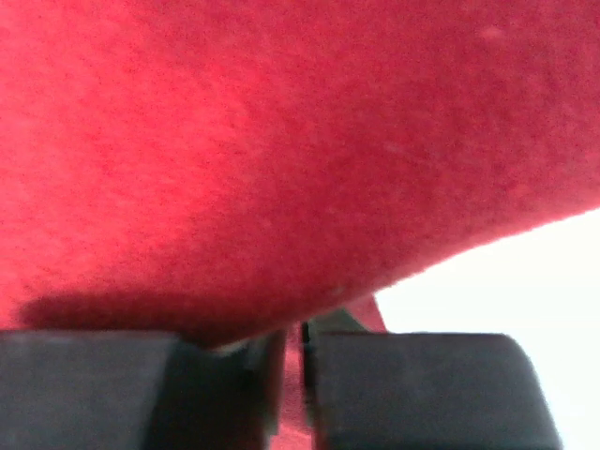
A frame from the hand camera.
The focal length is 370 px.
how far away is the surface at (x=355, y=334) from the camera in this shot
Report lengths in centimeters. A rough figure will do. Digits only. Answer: 3
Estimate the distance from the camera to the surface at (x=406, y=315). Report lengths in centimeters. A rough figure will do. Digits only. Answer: 16
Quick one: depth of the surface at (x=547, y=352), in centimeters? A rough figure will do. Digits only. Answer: 18
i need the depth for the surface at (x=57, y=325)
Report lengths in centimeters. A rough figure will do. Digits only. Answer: 6
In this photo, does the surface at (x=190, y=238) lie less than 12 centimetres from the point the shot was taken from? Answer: yes
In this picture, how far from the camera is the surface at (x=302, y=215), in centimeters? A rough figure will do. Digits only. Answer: 5
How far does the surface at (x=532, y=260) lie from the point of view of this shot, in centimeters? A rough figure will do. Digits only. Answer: 16
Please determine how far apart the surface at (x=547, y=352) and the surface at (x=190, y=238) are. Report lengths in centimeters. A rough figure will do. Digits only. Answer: 19
